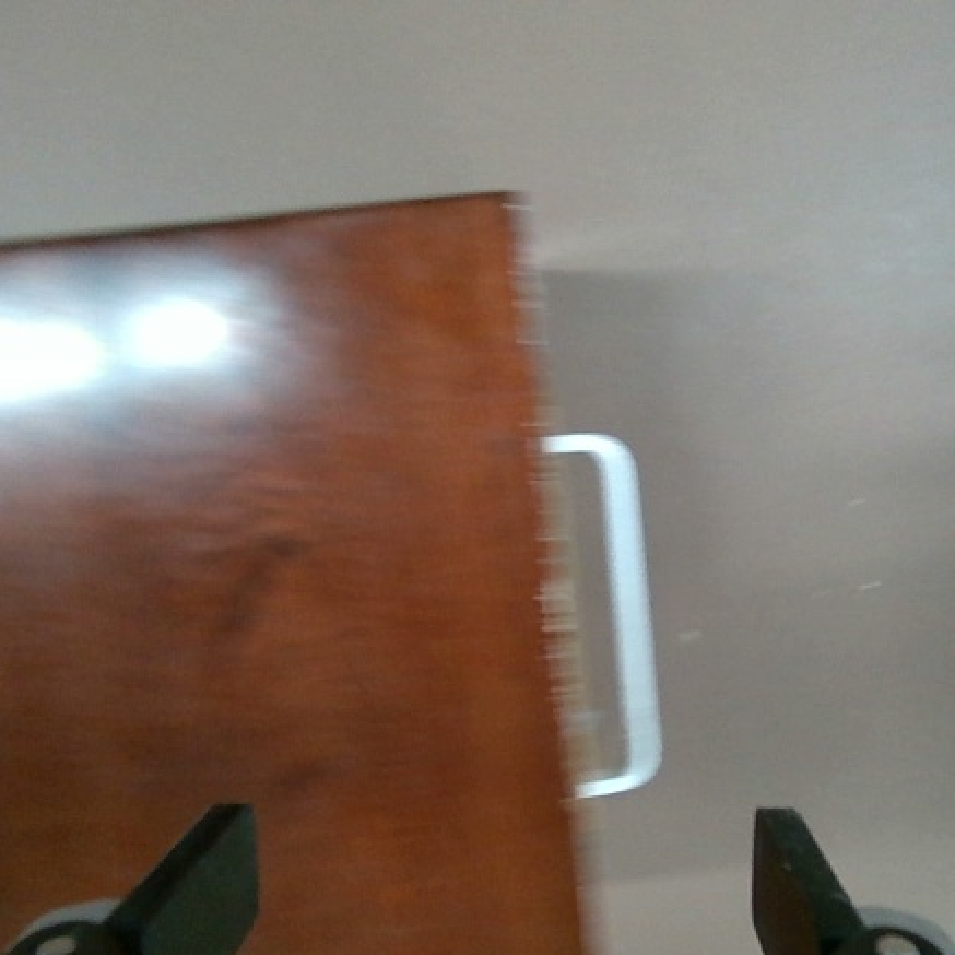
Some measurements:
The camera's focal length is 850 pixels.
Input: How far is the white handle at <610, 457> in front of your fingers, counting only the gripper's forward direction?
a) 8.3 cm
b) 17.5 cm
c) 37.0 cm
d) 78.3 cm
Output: c
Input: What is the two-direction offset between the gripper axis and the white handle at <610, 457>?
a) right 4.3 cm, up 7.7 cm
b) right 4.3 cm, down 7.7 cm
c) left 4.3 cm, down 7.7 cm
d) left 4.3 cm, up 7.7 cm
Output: a
